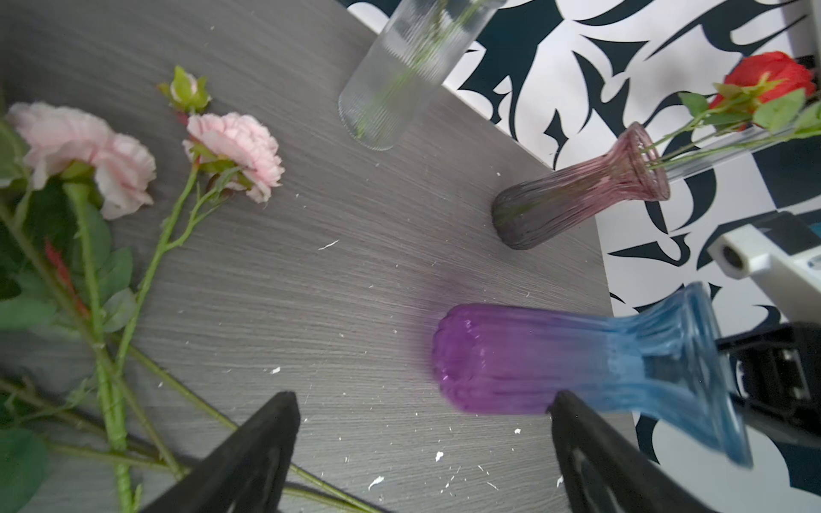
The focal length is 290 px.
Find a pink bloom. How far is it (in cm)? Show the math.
Position in the image: (235, 136)
Endpoints: (228, 158), (263, 125)
Span in pixels = √((263 - 228)² + (158 - 125)²) = 48 px
True span ≈ 3.8 cm
Depth = focal length × true span / span in pixels = 290 × 3.8 / 48 = 23.0 cm
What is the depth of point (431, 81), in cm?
30.1
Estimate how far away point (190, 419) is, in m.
0.203
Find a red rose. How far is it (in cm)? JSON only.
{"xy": [751, 75], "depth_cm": 34.6}
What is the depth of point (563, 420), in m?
0.088
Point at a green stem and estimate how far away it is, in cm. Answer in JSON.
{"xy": [95, 344], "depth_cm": 17.0}
